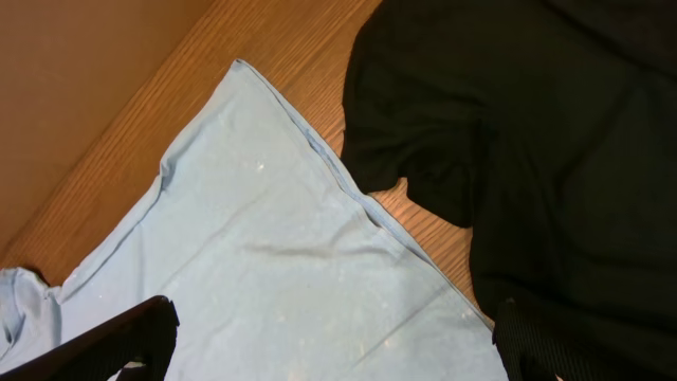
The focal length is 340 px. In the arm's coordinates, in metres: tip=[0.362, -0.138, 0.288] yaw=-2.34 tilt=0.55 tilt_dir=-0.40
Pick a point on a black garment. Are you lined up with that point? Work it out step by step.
Black garment: at (511, 93)
Where the gripper would land: (394, 241)
Error right in the image ≈ 0.122 m
Error up in the image ≈ 0.154 m
Image right, in the arm's axes = (cos(yaw), sin(yaw)) = (cos(-2.34), sin(-2.34)) = (-0.696, -0.718)
Image up, in the arm's axes = (-sin(yaw), cos(yaw)) = (0.718, -0.696)
Move = error right * image right + error up * image up = 0.122 * (-0.696, -0.718) + 0.154 * (0.718, -0.696) = (0.026, -0.195) m
Target = tip + move = (0.362, -0.138) + (0.026, -0.195) = (0.388, -0.333) m
Distance to move = sqrt(0.026^2 + (-0.195)^2) = 0.197 m
Lined up (within 0.02 m)? 0.197 >= 0.02, so no
